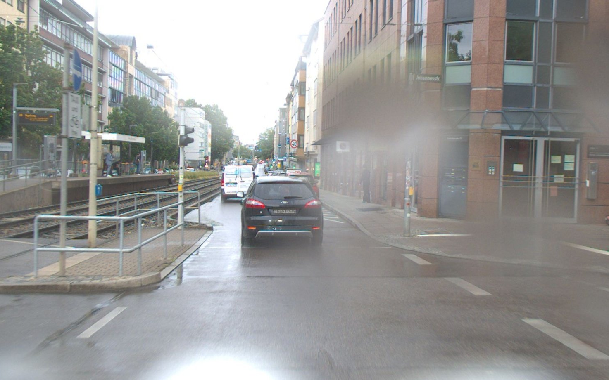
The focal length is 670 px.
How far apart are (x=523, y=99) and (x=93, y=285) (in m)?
15.0

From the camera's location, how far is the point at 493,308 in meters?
7.81

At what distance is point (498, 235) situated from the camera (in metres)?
16.1

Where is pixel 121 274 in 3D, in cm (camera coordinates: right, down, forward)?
(-253, 112, 927)

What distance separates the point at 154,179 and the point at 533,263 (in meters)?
47.2

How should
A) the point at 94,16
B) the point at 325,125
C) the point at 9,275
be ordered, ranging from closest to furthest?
the point at 9,275, the point at 94,16, the point at 325,125

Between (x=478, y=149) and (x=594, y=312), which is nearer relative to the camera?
(x=594, y=312)

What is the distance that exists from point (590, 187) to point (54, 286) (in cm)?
1640

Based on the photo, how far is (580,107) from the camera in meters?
20.0

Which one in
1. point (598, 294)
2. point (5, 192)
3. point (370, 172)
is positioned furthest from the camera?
point (370, 172)

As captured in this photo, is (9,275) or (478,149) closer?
(9,275)

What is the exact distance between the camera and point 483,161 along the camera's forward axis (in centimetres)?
1995

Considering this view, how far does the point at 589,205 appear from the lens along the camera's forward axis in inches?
792

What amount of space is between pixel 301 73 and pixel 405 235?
64943 mm

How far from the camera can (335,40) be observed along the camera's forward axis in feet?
162

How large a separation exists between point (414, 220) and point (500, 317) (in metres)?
12.4

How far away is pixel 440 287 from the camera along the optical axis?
9210mm

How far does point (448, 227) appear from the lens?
17938mm

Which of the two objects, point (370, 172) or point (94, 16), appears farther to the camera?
point (370, 172)

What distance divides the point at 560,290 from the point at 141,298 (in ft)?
18.8

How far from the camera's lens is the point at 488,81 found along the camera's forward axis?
64.8ft

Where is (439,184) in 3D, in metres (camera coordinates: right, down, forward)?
(4.26, -0.17, 20.95)

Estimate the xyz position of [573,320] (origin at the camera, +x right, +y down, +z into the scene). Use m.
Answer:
(2.89, 1.34, 7.15)
